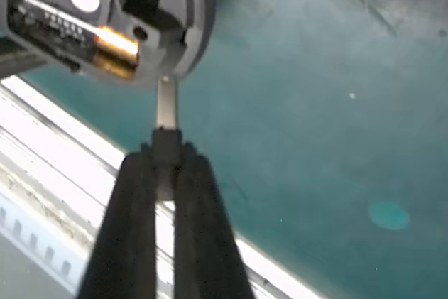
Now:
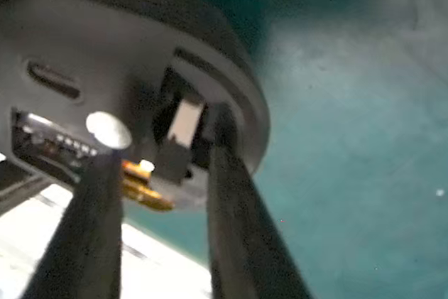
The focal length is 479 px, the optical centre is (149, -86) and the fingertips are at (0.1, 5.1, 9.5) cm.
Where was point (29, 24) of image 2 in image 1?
out of view
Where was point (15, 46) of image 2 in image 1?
out of view
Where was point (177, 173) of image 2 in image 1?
[136, 34]
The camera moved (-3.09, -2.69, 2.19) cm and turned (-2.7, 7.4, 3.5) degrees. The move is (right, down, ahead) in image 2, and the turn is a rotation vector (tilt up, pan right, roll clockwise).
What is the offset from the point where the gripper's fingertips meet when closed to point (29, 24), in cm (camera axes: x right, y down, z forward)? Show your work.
In image 1: out of view, so can't triangulate
Depth by eye ≈ 9.9 cm
Right of the camera ≈ -2.5 cm
Down from the camera ≈ 2.1 cm
Offset = (right, down, depth) − fingertips = (-2.5, 2.1, 9.9) − (0.1, 5.1, 9.5) = (-2.6, -3.0, 0.4) cm
Between the fingers? no
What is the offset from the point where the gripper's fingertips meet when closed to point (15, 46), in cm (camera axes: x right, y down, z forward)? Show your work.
In image 1: out of view, so can't triangulate
Depth by eye ≈ 10.1 cm
Right of the camera ≈ -2.8 cm
Down from the camera ≈ 2.6 cm
Offset = (right, down, depth) − fingertips = (-2.8, 2.6, 10.1) − (0.1, 5.1, 9.5) = (-2.9, -2.5, 0.6) cm
Between the fingers? no
